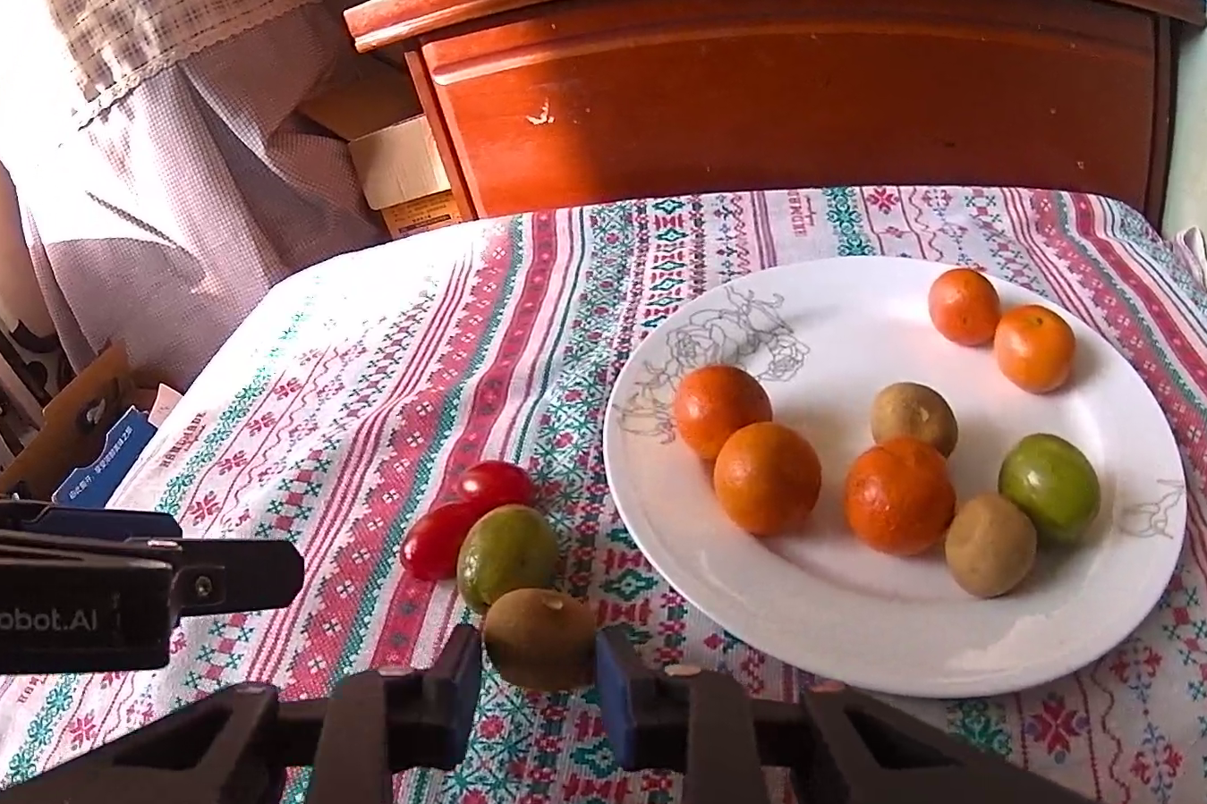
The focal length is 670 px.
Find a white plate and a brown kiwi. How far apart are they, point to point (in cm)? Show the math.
White plate: at (884, 635), depth ≈ 14.4 cm
Brown kiwi: at (538, 635), depth ≈ 13.8 cm
Offset in the image plane ≈ 8.5 cm
Depth offset = 14.4 − 13.8 = 0.6 cm
Total distance = √(offset in the image plane² + depth offset²) = √(8.5² + 0.6²) = 8.5 cm
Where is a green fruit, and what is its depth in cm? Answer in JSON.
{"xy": [506, 555], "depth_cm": 18.6}
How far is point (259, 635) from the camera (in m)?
0.214
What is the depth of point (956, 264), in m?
0.260
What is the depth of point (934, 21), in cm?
22.6
